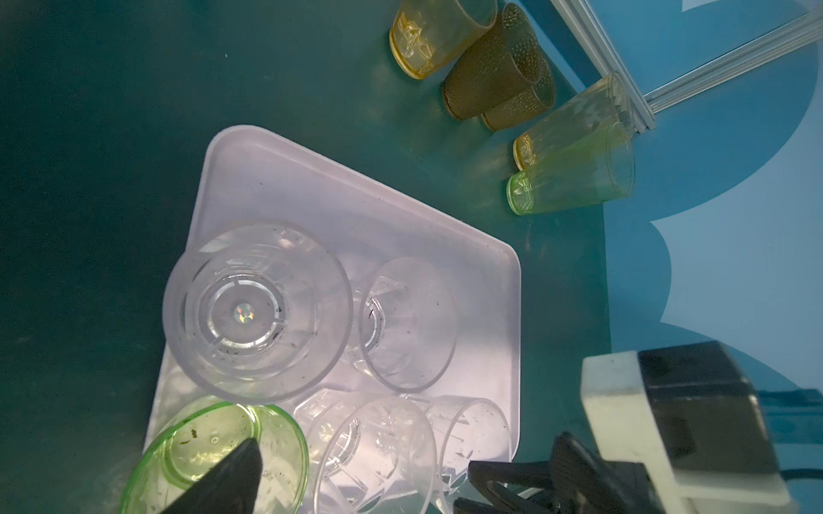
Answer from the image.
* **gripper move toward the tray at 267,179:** Left by 0.10m, up by 0.05m, forward by 0.17m.
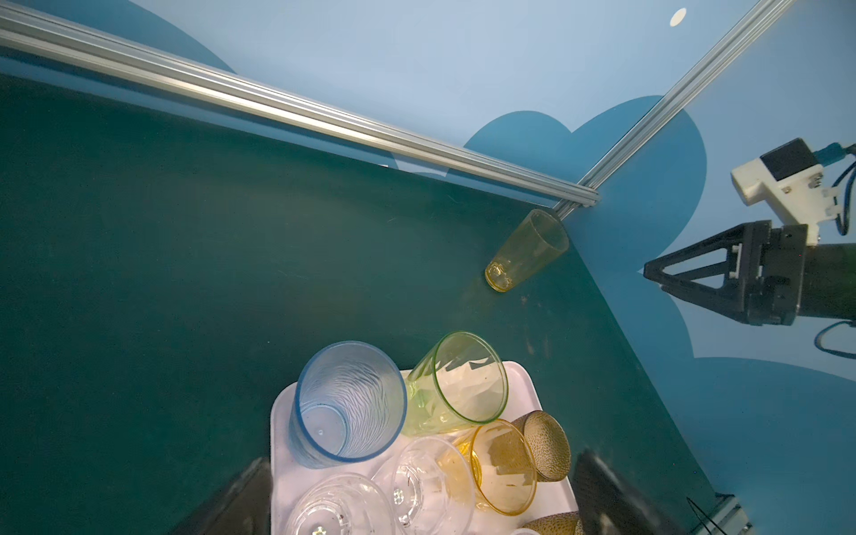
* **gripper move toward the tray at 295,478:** Left by 0.12m, down by 0.19m, forward by 0.13m.
